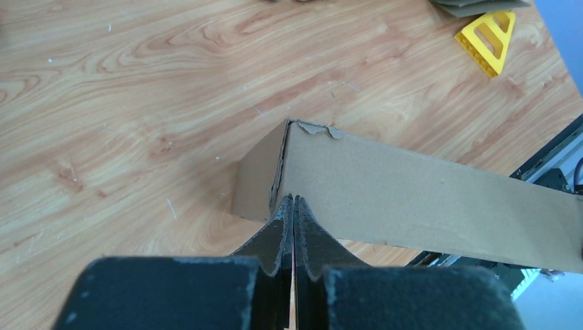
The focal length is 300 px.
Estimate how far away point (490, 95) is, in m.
0.478
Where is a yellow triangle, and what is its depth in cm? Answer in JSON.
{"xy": [492, 25], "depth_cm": 47.9}
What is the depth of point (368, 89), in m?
0.402
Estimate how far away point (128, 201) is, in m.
0.293
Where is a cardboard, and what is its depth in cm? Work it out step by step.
Position in the image: (395, 197)
Endpoints: (405, 246), (424, 155)
Span in the image = sqrt((424 - 405)^2 + (246 - 155)^2) = 93 px
Physical span ≈ 5.8 cm
Depth = focal length * physical span / span in the image = 300 * 5.8 / 93 = 18.7 cm
